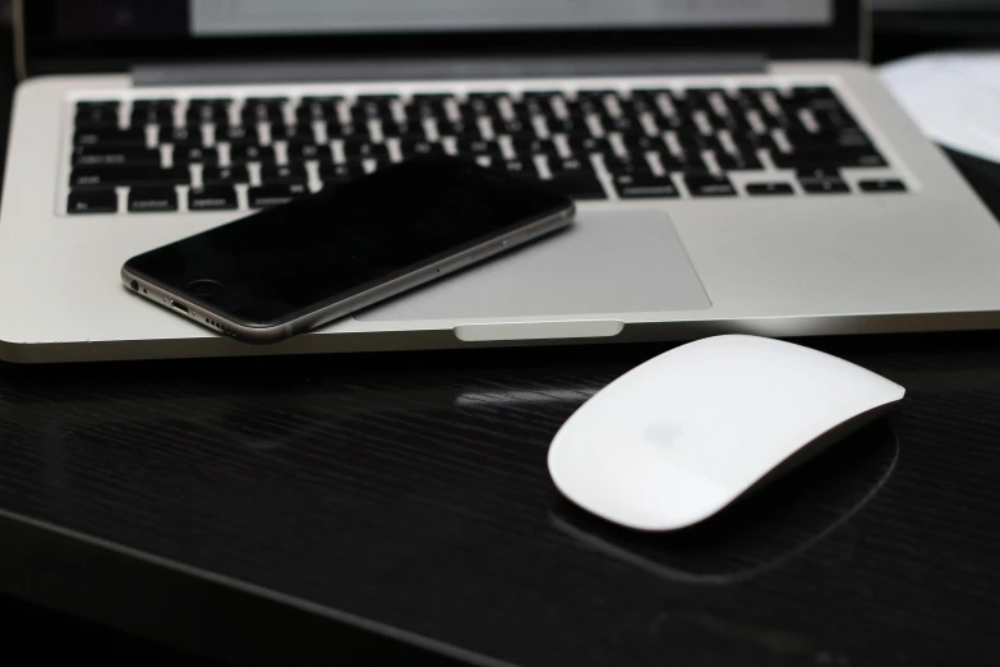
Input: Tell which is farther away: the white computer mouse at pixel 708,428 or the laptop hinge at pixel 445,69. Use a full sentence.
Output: Of the white computer mouse at pixel 708,428 and the laptop hinge at pixel 445,69, the more remote from the camera is the laptop hinge.
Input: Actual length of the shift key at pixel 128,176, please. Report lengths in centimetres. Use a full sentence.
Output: The length of the shift key at pixel 128,176 is about 3.9 centimetres.
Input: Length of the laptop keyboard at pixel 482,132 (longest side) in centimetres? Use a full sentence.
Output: The overall length of the laptop keyboard at pixel 482,132 works out to 27.7 centimetres.
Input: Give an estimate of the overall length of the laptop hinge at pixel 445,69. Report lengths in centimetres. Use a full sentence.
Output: The estimated length of the laptop hinge at pixel 445,69 is 24.1 centimetres.
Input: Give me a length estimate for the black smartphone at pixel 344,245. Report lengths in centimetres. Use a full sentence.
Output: At its longest, the black smartphone at pixel 344,245 measures roughly 13.3 centimetres.
